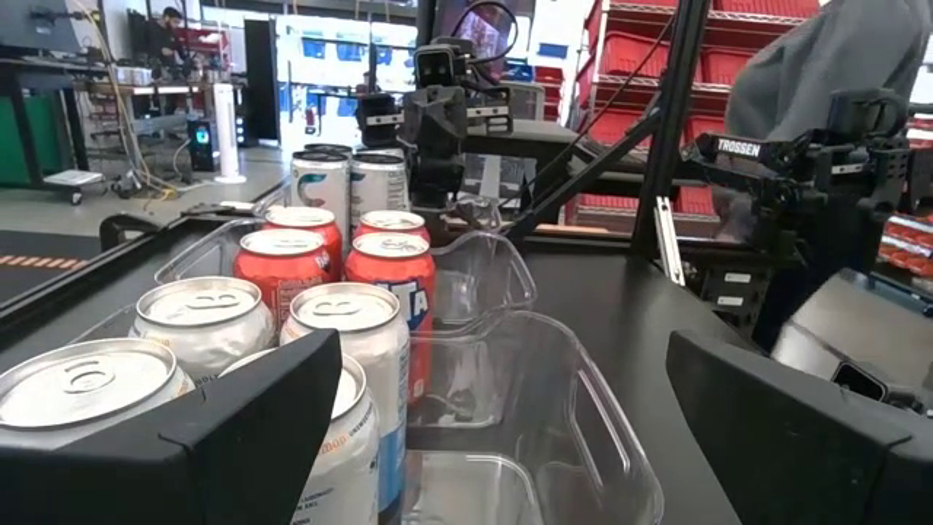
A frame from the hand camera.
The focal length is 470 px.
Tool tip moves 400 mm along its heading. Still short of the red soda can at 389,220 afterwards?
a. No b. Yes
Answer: a. No
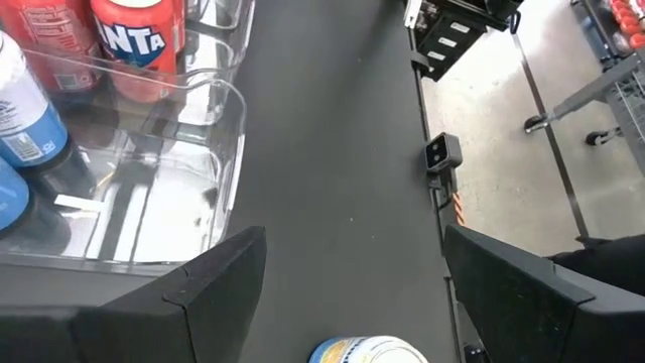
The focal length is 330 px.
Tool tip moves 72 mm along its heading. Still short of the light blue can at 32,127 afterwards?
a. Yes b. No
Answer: a. Yes
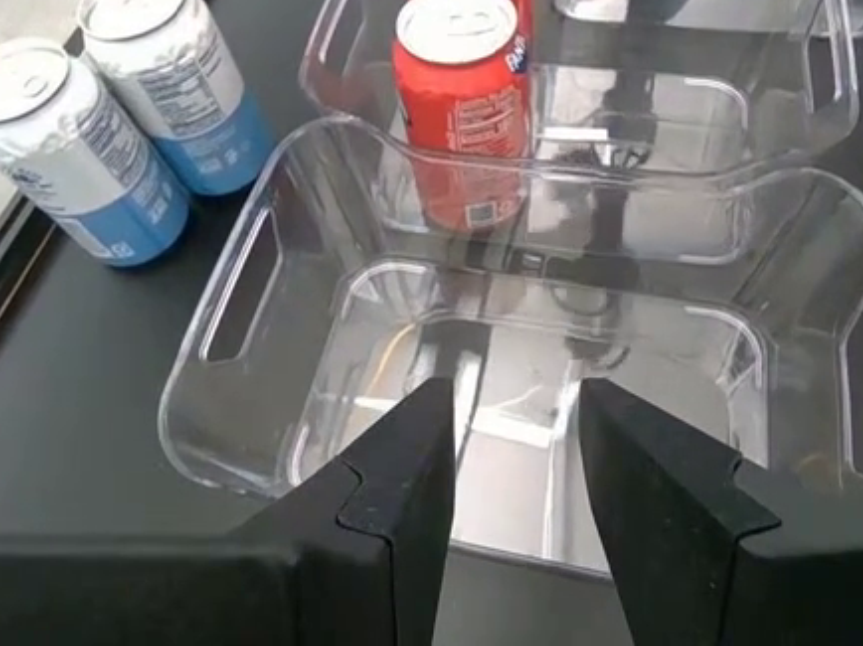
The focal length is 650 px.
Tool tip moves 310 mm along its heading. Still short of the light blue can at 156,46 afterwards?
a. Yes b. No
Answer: b. No
